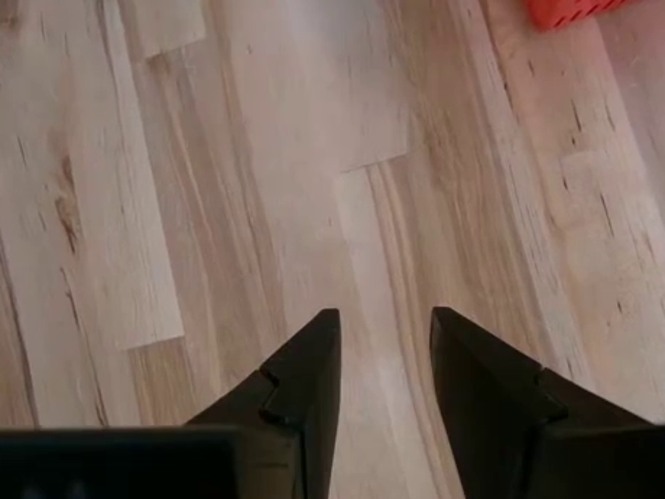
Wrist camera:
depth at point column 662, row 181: 20 centimeters
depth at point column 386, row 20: 22 centimeters
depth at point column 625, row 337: 20 centimeters
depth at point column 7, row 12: 27 centimeters
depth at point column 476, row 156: 21 centimeters
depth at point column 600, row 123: 20 centimeters
